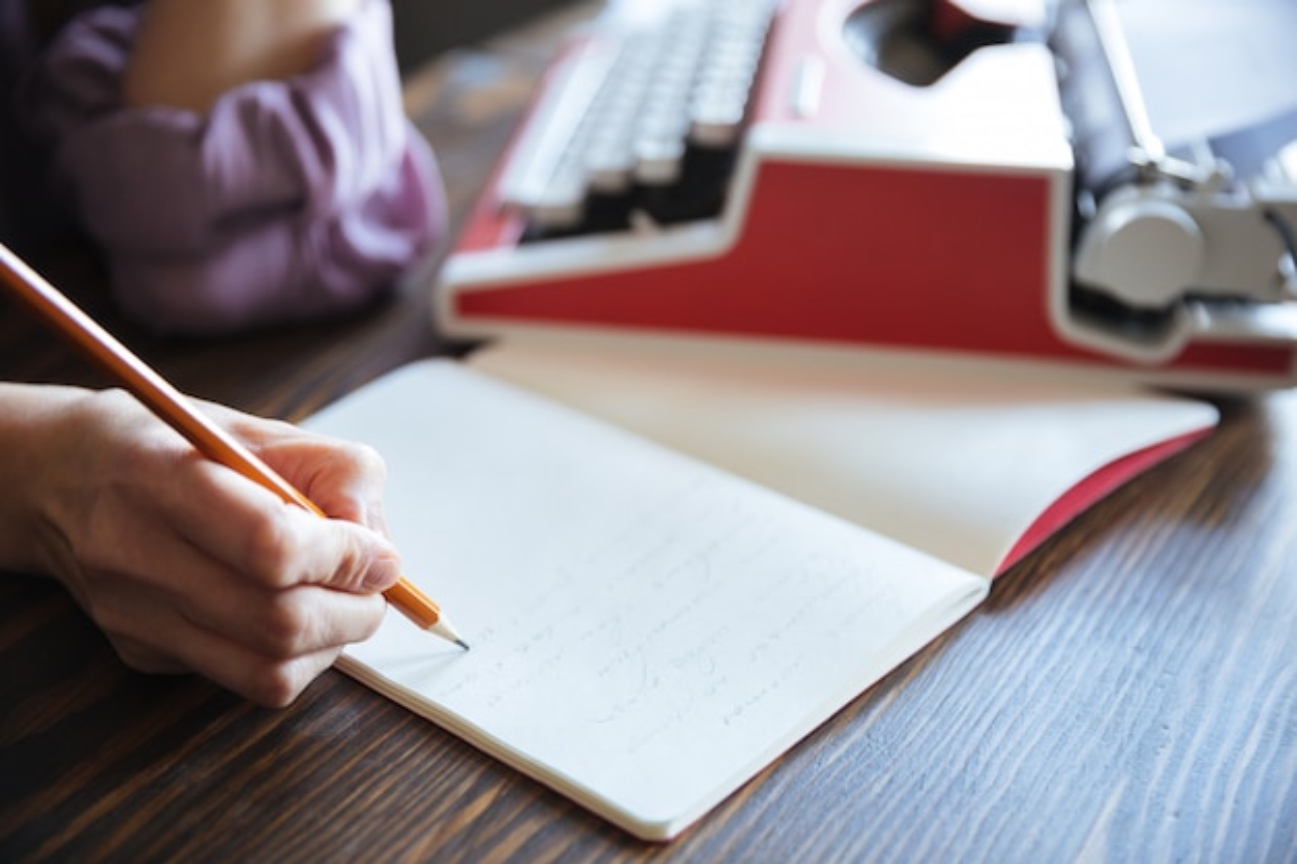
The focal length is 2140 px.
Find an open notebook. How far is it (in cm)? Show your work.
Pixel: (661, 579)
Edges: (344, 659), (1215, 417)
Apparent span = sqrt((1215 - 344)**2 + (659 - 417)**2) = 904 px
True span ~ 23.3 cm
Distance from the camera = focal length * true span / apparent span = 2140 * 23.3 / 904 = 55.2 cm
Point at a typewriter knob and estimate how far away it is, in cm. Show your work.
Pixel: (1140, 249)
Edges: (1076, 249), (1204, 253)
Apparent span = sqrt((1204 - 1076)**2 + (253 - 249)**2) = 128 px
True span ~ 3.7 cm
Distance from the camera = focal length * true span / apparent span = 2140 * 3.7 / 128 = 61.9 cm
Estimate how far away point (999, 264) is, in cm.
63.7
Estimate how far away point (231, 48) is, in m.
0.65
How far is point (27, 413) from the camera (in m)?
0.55
